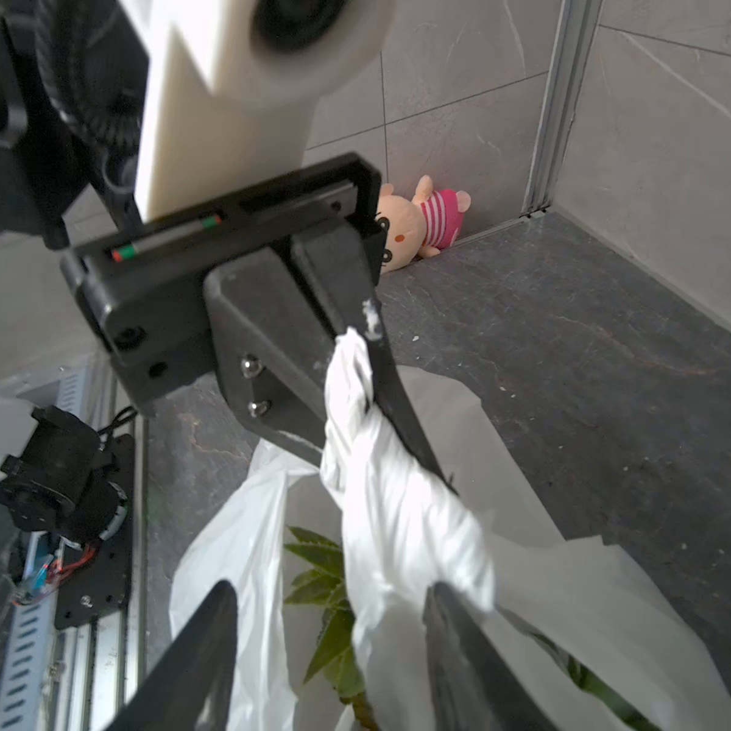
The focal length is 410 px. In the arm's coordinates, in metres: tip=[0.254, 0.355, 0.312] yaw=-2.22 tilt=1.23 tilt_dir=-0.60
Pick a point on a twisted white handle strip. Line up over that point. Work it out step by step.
Twisted white handle strip: at (349, 380)
Spot straight below the gripper: (340, 600)
Error right in the picture ≈ 0.005 m
Error up in the picture ≈ 0.038 m
Picture right, in the arm's axes = (cos(yaw), sin(yaw)) = (cos(-2.22), sin(-2.22)) = (-0.605, -0.797)
Picture up, in the arm's axes = (-sin(yaw), cos(yaw)) = (0.797, -0.605)
Move = error right * picture right + error up * picture up = 0.005 * (-0.605, -0.797) + 0.038 * (0.797, -0.605) = (0.027, -0.027) m
Target = tip + move = (0.254, 0.355) + (0.027, -0.027) = (0.281, 0.328) m
Length of the move = sqrt(0.027^2 + (-0.027)^2) = 0.038 m
Already lined up (within 0.02 m)? 0.038 >= 0.02, so no
